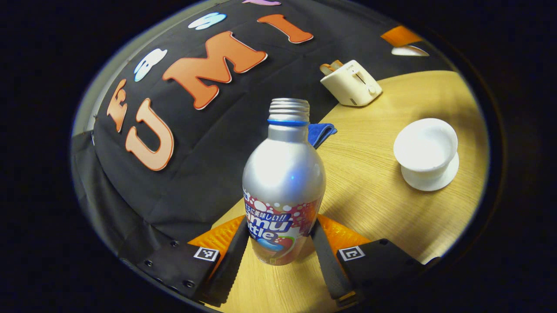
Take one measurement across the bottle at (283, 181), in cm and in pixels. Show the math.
Physical span ≈ 5.6 cm
Endpoints: (242, 181), (325, 181)
Span in pixels = 325 - 242 = 83 px
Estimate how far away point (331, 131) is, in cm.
39.3
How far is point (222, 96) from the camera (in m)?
0.421
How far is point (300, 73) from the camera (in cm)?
44.1
